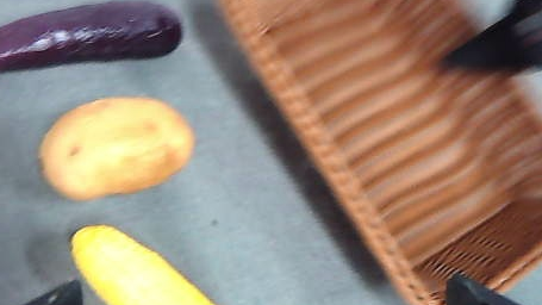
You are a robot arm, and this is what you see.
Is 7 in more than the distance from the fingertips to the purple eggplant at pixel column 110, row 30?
no

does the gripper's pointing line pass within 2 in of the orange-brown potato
no

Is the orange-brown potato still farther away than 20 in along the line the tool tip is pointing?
no

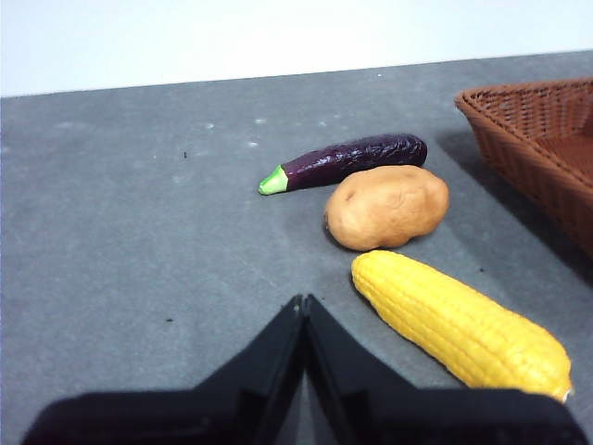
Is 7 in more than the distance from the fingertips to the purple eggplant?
no

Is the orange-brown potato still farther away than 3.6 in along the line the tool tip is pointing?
yes

